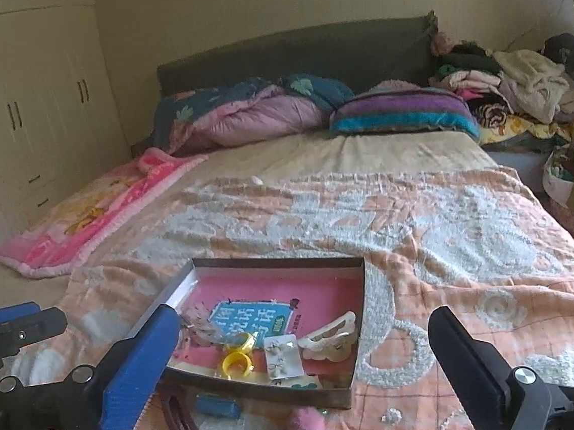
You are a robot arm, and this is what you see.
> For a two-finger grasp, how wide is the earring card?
Approx. 4.1 centimeters.
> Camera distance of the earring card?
Approx. 34.4 centimeters.
